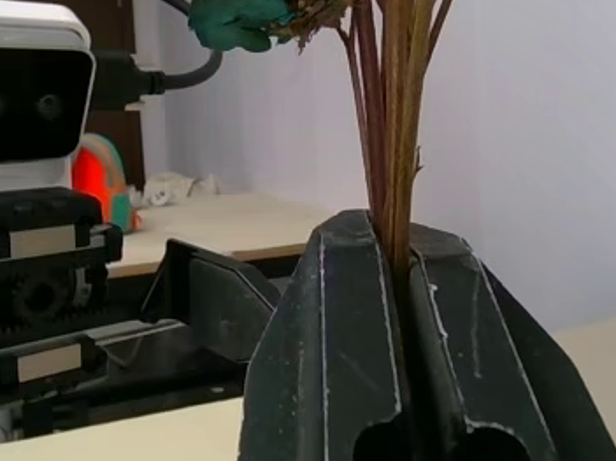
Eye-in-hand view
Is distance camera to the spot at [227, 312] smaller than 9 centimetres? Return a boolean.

False

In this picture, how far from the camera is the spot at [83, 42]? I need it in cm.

20.6 centimetres

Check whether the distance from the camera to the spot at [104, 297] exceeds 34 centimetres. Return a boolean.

False

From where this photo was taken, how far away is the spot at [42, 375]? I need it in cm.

18.8 centimetres

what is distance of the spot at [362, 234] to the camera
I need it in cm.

8.2 centimetres

